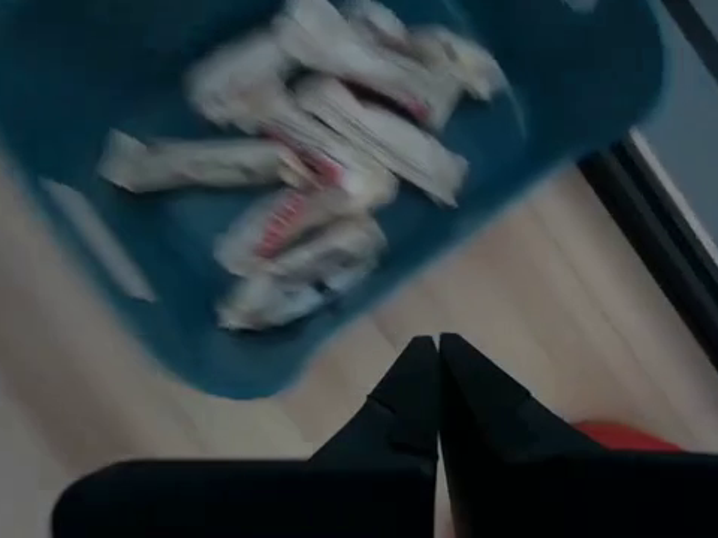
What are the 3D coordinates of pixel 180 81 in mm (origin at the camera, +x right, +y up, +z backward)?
(-80, 84, -221)

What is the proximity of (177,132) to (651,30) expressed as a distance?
0.639 feet

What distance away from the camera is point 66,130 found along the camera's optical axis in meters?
0.21

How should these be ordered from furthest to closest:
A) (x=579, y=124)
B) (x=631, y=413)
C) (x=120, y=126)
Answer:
(x=631, y=413), (x=120, y=126), (x=579, y=124)

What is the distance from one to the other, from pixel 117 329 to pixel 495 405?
19.4 centimetres

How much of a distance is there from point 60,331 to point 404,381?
0.630 feet

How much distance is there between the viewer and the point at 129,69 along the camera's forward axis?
8.28 inches

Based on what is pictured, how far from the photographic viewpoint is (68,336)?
0.21 metres

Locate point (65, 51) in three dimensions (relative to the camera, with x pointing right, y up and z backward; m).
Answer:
(-0.115, 0.086, -0.194)

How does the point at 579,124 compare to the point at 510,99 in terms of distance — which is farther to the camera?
the point at 510,99

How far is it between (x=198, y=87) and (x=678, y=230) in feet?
0.78

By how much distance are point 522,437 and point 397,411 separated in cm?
1.7

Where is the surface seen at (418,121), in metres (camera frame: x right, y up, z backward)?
(0.028, 0.069, -0.228)

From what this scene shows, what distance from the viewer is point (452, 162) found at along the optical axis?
0.742ft

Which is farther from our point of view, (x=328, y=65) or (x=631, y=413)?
(x=631, y=413)

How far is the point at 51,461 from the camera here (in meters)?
0.21

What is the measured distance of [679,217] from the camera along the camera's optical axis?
23.3 cm

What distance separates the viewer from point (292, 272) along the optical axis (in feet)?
0.68

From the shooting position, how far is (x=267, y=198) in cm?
22.2

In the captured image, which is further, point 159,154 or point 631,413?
point 631,413

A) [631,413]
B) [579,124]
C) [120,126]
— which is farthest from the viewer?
[631,413]

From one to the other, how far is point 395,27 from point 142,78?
0.12 m

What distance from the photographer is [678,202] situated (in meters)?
0.23
